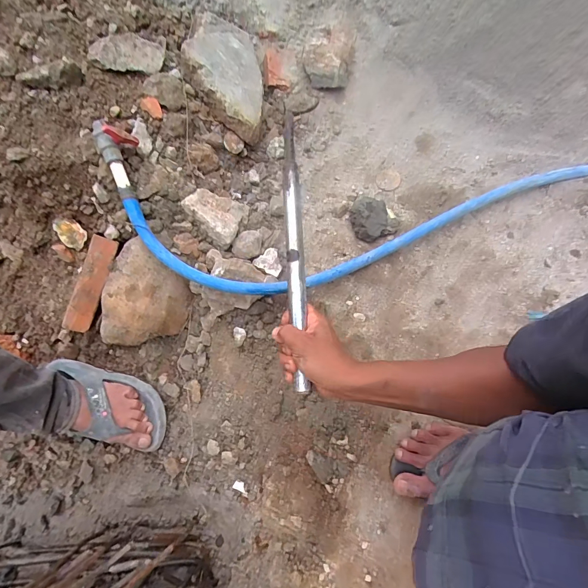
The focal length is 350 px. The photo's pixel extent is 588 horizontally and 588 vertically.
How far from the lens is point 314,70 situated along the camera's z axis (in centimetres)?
82.7

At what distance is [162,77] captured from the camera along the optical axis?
0.709 metres

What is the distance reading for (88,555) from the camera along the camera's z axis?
475 mm

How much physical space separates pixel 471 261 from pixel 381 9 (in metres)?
0.639

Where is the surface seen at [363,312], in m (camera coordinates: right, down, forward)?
(0.135, 0.036, 0.694)

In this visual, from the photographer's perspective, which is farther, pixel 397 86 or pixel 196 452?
pixel 397 86

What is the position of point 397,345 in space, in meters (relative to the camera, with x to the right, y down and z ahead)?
(0.196, 0.097, 0.668)

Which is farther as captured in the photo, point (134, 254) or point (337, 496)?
point (134, 254)

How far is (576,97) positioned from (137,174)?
0.890 m

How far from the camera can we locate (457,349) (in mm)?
649

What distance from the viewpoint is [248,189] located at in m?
0.786

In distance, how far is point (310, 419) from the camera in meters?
0.623

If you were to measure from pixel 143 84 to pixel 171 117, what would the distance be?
0.093 metres

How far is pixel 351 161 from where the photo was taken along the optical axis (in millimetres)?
822

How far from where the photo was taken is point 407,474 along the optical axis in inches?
21.60

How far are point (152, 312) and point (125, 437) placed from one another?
0.773ft

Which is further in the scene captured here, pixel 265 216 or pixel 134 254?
pixel 265 216

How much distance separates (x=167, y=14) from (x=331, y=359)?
874 mm

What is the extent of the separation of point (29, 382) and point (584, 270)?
1015 mm

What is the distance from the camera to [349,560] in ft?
1.763

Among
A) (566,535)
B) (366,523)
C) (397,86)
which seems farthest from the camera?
(397,86)

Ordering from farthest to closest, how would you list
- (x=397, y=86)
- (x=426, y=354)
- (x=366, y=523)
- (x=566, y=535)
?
(x=397, y=86) → (x=426, y=354) → (x=366, y=523) → (x=566, y=535)

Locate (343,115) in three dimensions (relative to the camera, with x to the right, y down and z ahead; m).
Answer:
(0.119, -0.428, 0.846)
